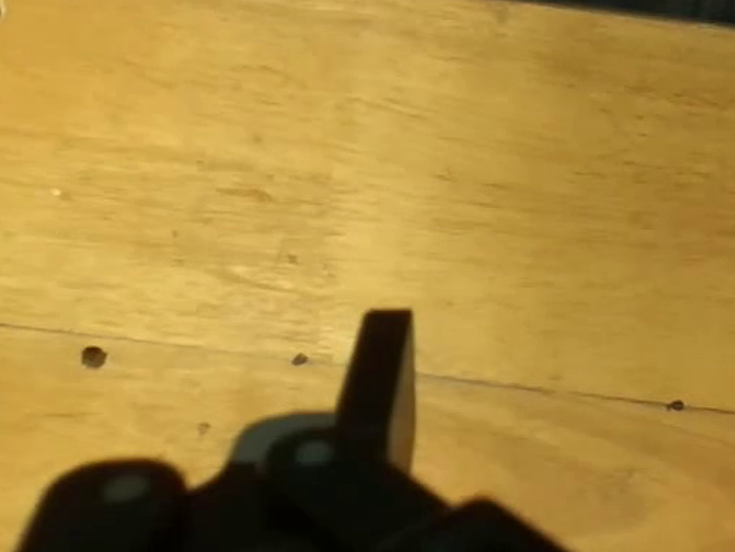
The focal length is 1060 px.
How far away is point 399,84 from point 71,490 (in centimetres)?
27.6

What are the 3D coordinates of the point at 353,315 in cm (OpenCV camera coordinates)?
(-0.5, 1.5, 40.1)

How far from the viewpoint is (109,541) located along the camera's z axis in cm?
10.4

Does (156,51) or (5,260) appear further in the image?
(5,260)

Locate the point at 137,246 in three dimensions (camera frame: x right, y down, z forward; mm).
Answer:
(-82, -11, 401)

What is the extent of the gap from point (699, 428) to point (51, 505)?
333 mm

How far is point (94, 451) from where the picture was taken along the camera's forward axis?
0.431 metres

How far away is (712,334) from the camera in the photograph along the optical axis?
388mm

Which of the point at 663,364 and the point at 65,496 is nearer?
the point at 65,496

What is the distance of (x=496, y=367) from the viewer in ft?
1.319

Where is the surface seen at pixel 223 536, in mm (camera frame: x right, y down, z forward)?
(-14, 27, 114)

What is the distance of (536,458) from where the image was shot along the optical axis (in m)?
0.413

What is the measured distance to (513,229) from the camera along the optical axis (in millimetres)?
383

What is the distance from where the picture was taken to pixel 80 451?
432 mm

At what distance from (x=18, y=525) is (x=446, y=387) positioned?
0.179m

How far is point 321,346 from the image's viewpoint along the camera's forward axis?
0.407 meters

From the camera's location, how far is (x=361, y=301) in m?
0.399

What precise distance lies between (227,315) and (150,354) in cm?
3.4

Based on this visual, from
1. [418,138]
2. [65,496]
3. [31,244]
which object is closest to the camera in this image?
[65,496]

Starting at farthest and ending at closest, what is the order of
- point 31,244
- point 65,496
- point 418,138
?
point 31,244 → point 418,138 → point 65,496

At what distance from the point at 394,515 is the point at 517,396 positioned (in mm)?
307

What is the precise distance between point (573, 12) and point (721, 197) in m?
0.086

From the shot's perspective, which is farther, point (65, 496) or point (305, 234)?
point (305, 234)
